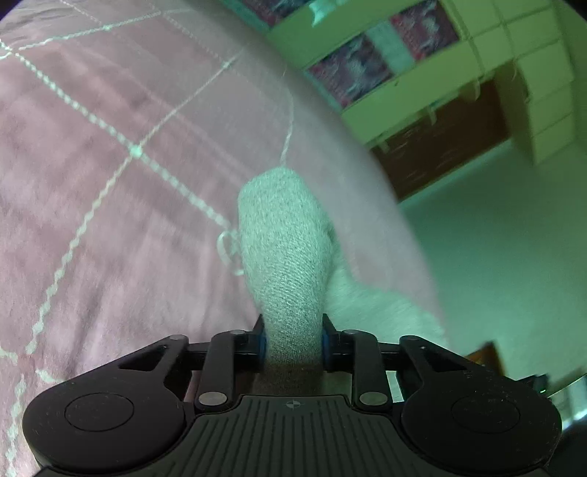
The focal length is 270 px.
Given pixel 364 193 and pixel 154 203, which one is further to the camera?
pixel 364 193

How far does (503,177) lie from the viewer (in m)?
2.319

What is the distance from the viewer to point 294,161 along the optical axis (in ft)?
1.258

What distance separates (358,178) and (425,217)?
8.466 feet

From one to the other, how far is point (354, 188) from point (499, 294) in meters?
2.316

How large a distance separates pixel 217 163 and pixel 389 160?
2758mm

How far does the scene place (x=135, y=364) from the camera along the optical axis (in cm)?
7.5

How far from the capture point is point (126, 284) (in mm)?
114

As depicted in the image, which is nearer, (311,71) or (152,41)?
(152,41)

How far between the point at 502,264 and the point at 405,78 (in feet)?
6.157

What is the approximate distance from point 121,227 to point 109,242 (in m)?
0.013

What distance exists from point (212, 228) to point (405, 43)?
1989 mm

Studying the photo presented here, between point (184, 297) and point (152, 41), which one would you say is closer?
point (184, 297)

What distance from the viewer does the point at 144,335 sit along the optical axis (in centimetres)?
11.0

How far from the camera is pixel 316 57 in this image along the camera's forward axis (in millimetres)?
1443

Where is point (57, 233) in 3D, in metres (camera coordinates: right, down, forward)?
(-0.109, -0.010, 0.092)

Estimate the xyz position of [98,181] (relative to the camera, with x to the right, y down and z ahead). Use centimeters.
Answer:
(-11.0, -4.2, 12.2)

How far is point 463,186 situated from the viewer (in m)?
2.663

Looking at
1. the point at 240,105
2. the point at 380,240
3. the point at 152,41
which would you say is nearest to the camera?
the point at 152,41

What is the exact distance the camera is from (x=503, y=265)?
6.728ft

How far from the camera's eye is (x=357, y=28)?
127.0cm

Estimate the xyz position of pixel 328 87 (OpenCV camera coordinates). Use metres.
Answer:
(0.241, -1.150, 1.617)

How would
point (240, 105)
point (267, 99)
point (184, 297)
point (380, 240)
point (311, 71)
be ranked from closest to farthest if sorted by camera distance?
point (184, 297) < point (240, 105) < point (267, 99) < point (380, 240) < point (311, 71)
